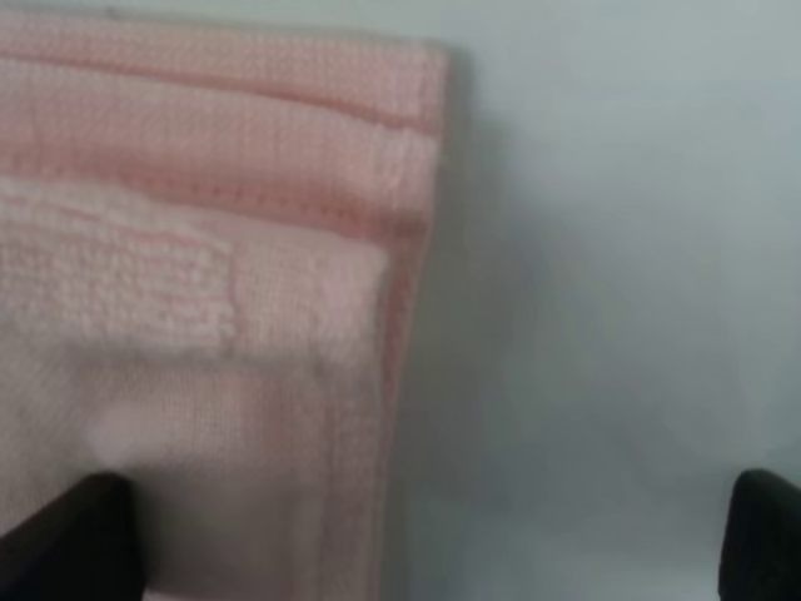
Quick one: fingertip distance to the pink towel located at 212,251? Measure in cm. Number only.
5.3
